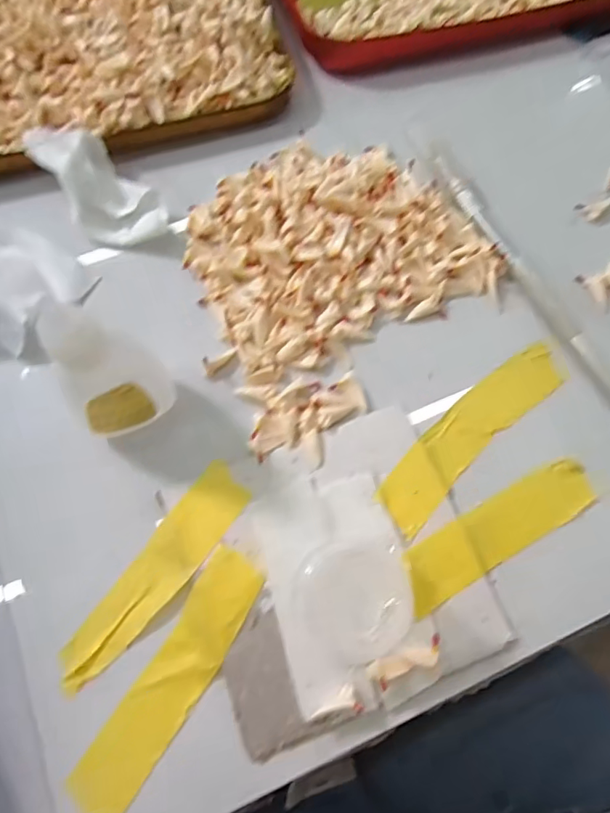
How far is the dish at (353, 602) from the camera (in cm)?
16.7
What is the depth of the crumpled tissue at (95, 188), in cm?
21.6
